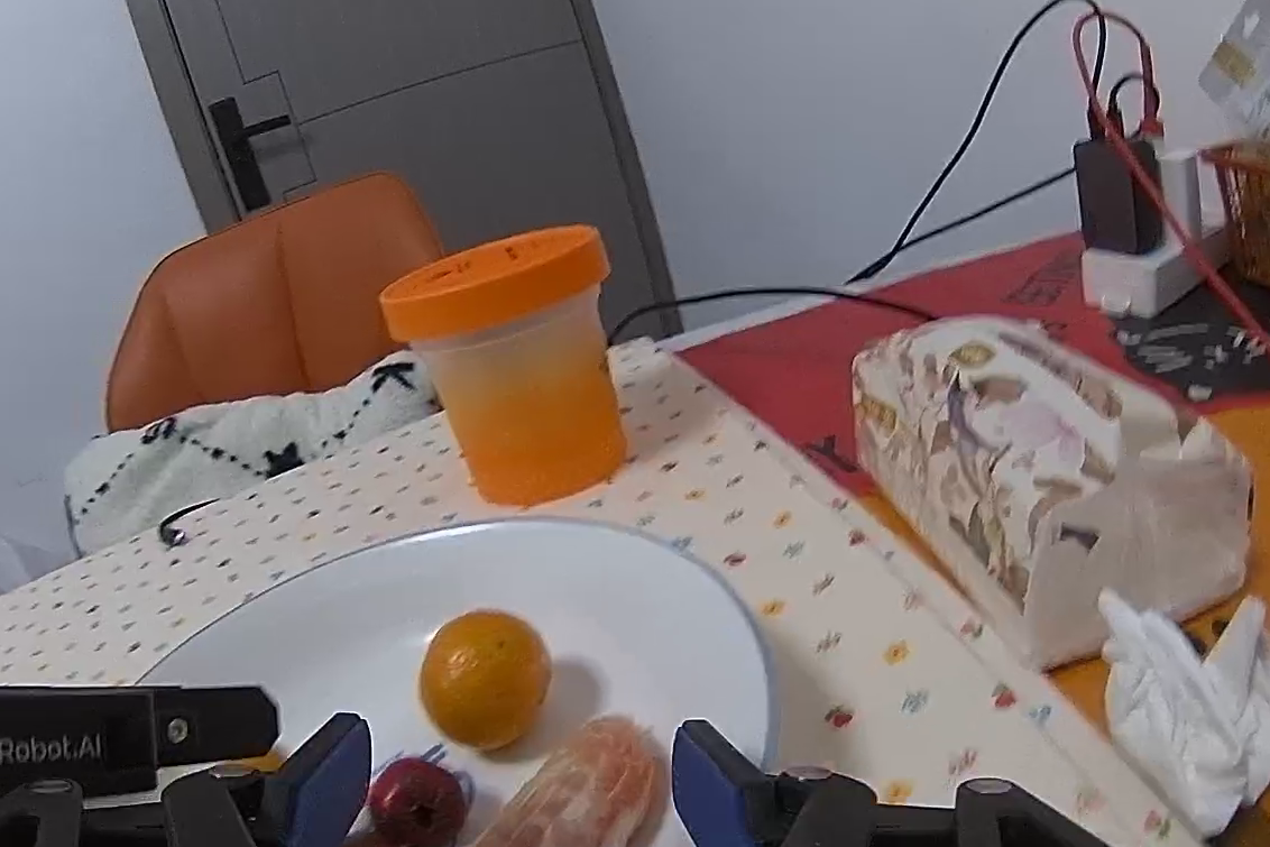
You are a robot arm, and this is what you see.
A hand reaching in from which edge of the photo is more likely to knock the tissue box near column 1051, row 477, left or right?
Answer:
right
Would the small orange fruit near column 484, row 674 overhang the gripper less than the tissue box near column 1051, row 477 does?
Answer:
yes
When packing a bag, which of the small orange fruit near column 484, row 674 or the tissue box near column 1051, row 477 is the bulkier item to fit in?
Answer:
the tissue box
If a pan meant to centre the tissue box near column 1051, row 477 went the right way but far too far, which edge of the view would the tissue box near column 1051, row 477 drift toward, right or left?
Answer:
left
